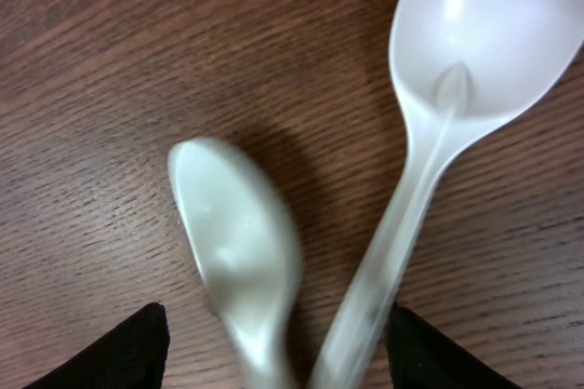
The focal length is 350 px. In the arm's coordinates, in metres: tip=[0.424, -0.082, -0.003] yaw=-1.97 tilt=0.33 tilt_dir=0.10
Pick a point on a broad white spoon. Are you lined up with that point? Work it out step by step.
Broad white spoon: pixel (235, 216)
Going straight down, the gripper lands at: (280, 309)
Gap right in the picture ≈ -0.013 m
Gap up in the picture ≈ 0.027 m
Picture right, in the arm's axes = (cos(yaw), sin(yaw)) = (cos(-1.97), sin(-1.97)) = (-0.389, -0.921)
Picture up, in the arm's axes = (-sin(yaw), cos(yaw)) = (0.921, -0.389)
Move = gap right × picture right + gap up × picture up = -0.013 × (-0.389, -0.921) + 0.027 × (0.921, -0.389) = (0.030, 0.001) m
New position = tip + move = (0.424, -0.082) + (0.030, 0.001) = (0.454, -0.081) m
Distance to move = √(0.030² + 0.001²) = 0.030 m
Lined up (within 0.02 m)? 0.030 ≥ 0.02, so no
